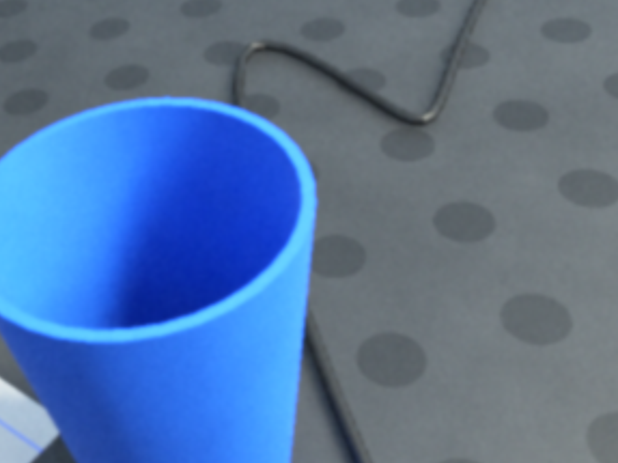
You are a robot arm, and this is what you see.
**Question:** How much distance separates the camera from the cup at x=147, y=257?
[A] 63.1 cm [B] 18.9 cm [C] 28.2 cm [D] 42.2 cm
**Answer:** C

**Question:** does the surface at x=61, y=423 sit closer to the lens than the surface at x=377, y=321 does
[A] Yes [B] No
**Answer:** A

**Question:** Estimate the distance between the camera and the surface at x=515, y=444.
[A] 30.5 cm [B] 116.0 cm [C] 59.5 cm
**Answer:** A

**Question:** Would the surface at x=461, y=384 be farther from the viewpoint than the surface at x=511, y=229?
[A] No [B] Yes
**Answer:** A

**Question:** what depth is the surface at x=218, y=270 at
[A] 20.0 cm [B] 28.4 cm
**Answer:** B

**Question:** Given 90 cm, is the surface at x=522, y=248 nearer the camera than that?
[A] Yes [B] No
**Answer:** A

**Question:** Can you measure the cup at x=147, y=257 to the surface at x=218, y=270?
[A] 0.3 cm [B] 0.6 cm [C] 1.2 cm [D] 2.2 cm
**Answer:** D

